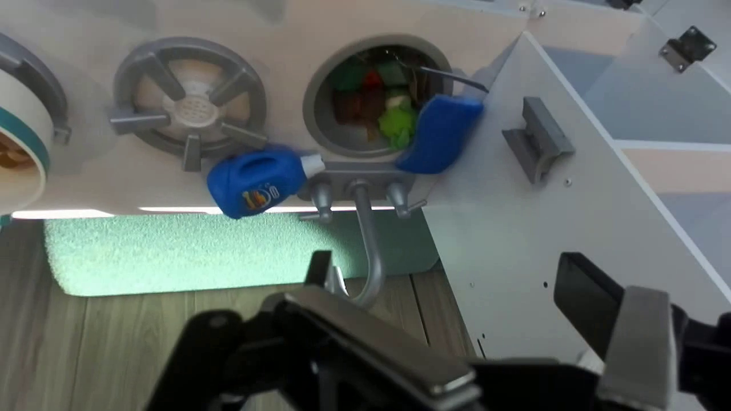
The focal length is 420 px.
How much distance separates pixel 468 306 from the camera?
0.507 meters

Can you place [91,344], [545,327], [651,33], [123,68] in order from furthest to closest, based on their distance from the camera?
[91,344], [651,33], [545,327], [123,68]

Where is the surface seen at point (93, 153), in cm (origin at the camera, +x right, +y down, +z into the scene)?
(-25.6, -5.0, 39.2)

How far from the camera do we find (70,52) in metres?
0.317

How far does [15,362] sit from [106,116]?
52.1cm

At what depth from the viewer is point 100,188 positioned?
1.405ft

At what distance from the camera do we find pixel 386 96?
17.03 inches

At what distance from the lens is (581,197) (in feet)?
1.145

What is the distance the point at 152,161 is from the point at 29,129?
0.398 ft

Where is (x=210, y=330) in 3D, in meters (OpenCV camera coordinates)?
(-0.036, 0.028, 0.096)

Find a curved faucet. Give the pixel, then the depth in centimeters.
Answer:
[371, 246], 46.9 centimeters

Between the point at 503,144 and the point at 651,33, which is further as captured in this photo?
the point at 651,33

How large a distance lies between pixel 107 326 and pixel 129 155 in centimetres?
45.4

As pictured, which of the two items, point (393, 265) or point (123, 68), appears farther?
point (393, 265)

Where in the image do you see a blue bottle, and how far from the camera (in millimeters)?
(257,180), 418 millimeters

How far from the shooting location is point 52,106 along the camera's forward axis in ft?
1.107

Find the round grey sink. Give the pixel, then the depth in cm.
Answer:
(311, 108), 40.9 cm

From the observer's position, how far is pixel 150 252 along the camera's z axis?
0.706m

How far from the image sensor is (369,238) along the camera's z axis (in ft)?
1.557

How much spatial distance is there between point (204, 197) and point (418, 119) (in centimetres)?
25.6
